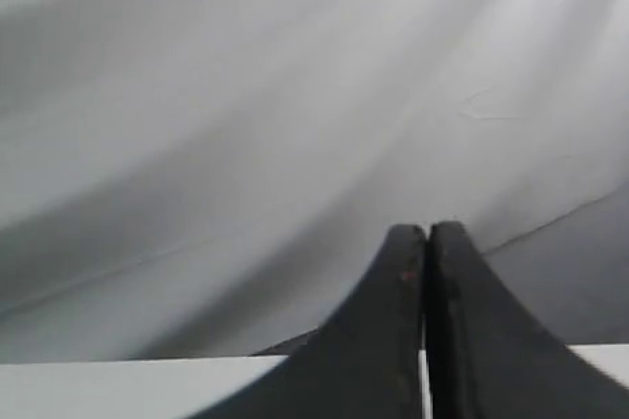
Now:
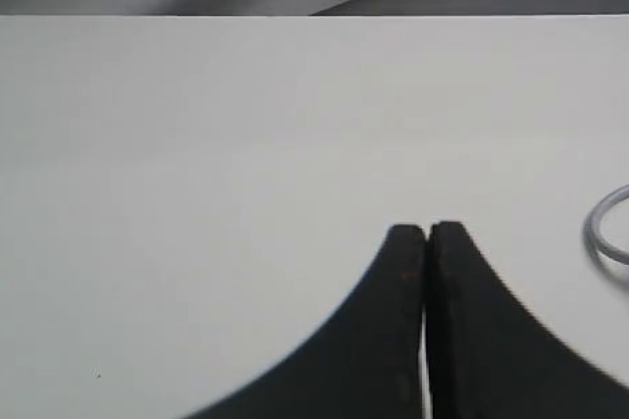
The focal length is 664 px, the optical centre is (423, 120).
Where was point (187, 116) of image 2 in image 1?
out of view
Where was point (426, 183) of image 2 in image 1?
out of view
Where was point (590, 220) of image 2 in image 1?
out of view
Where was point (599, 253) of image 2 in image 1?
out of view
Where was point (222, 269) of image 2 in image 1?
out of view
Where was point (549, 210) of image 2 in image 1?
out of view
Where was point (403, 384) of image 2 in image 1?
on the gripper
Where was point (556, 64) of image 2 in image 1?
hidden
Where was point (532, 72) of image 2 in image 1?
out of view
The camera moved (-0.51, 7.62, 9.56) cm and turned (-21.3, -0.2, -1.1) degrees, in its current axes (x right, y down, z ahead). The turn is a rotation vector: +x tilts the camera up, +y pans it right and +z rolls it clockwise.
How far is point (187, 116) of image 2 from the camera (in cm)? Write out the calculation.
Same point in image 1: out of view, so can't triangulate
Estimated depth ≈ 50.9 cm
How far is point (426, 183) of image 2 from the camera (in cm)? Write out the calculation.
Same point in image 1: out of view, so can't triangulate
Estimated depth ≈ 44.3 cm
